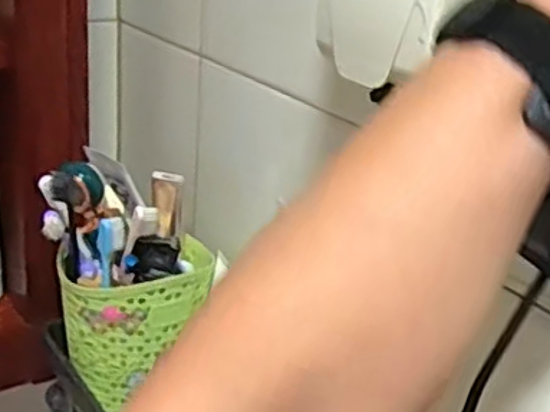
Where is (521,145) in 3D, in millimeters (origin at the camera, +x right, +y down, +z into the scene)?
(79, -20, 259)

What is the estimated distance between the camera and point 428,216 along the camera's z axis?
24.9 centimetres

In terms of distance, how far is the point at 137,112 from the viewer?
81.3 centimetres

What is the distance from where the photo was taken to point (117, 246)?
58.7cm

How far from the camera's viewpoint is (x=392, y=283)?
24.5cm

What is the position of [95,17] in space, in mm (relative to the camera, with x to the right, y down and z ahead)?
(-173, -182, 768)

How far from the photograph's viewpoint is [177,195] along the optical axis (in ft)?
2.232

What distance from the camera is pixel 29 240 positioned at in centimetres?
70.2

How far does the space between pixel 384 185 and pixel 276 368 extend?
64 millimetres

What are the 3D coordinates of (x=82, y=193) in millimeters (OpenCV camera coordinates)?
(-147, -11, 617)

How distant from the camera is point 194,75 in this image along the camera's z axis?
68.1 cm

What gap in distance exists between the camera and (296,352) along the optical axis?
0.238 metres

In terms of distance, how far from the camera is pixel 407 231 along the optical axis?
0.813ft
